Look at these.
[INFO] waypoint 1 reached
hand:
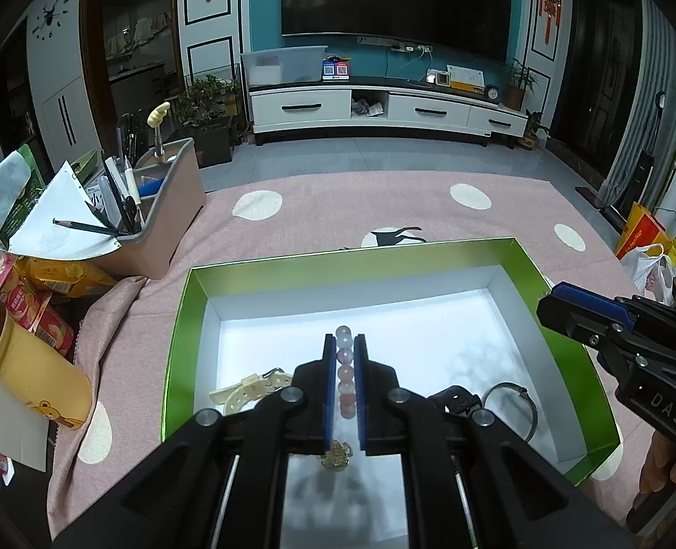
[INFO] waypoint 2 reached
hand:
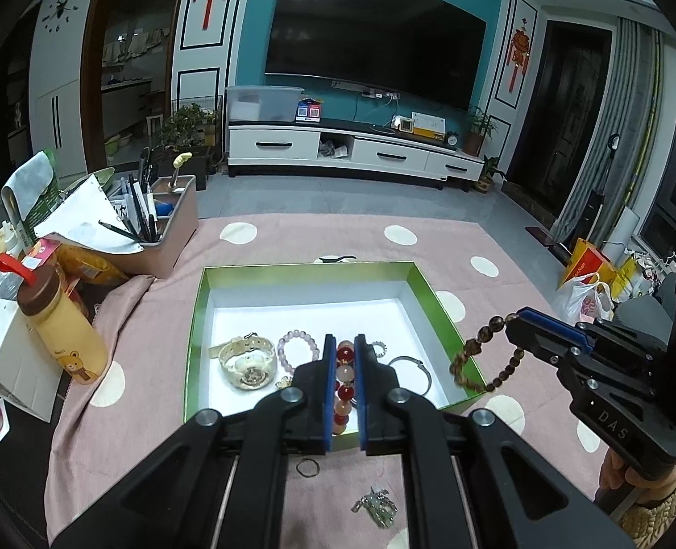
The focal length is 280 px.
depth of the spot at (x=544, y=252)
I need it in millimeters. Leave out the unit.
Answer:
1652
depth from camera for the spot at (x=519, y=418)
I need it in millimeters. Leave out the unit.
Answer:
267
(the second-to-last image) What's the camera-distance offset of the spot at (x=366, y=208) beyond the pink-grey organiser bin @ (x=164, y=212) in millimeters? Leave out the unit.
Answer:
92
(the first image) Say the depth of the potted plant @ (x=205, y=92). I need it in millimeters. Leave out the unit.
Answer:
1263
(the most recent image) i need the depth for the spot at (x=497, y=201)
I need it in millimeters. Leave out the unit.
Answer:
2253
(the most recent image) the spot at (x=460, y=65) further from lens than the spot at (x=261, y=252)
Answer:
yes
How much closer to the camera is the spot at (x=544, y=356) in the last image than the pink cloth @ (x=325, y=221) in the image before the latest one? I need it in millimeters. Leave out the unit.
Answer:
215
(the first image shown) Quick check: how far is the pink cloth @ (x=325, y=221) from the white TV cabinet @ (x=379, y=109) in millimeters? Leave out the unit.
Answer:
1579
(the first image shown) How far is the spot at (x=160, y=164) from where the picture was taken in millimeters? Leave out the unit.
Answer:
274
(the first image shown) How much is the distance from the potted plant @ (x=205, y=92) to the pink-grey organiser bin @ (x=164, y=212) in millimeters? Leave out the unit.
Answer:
1572
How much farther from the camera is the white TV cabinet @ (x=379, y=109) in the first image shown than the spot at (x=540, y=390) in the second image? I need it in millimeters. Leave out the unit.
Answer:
1224
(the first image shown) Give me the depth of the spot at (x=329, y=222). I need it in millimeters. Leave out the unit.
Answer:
332
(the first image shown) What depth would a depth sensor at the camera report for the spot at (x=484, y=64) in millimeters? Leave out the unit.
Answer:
1420
